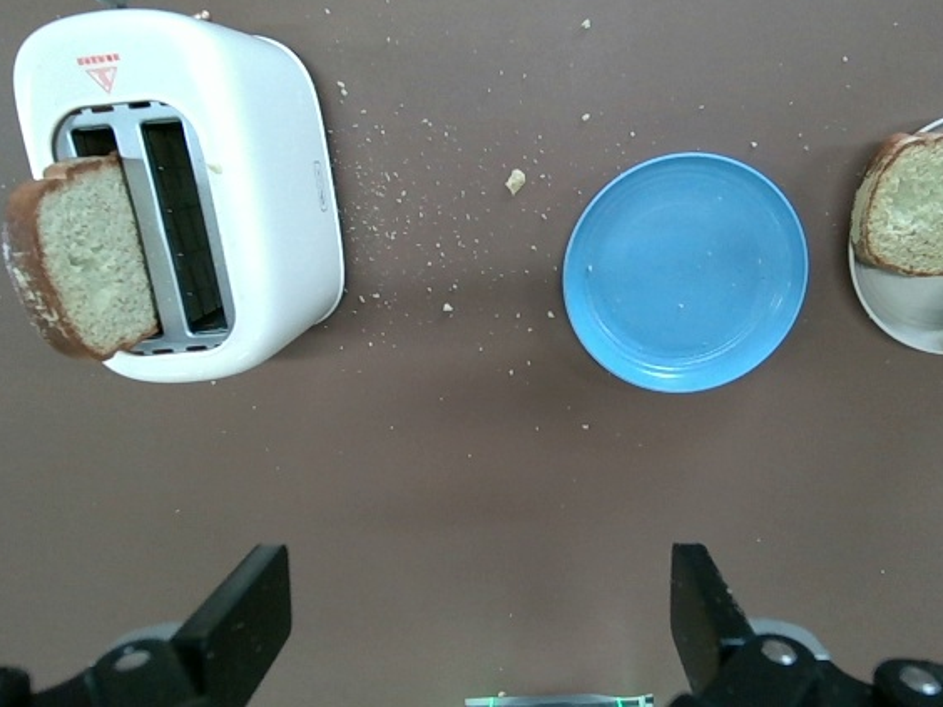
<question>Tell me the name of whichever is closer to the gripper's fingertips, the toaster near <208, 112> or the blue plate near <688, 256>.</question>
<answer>the toaster</answer>
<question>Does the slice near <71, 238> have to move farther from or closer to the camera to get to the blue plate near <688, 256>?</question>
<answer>farther</answer>
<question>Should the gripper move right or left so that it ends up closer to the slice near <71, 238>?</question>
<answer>left</answer>
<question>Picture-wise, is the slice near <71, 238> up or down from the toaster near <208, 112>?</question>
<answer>down</answer>
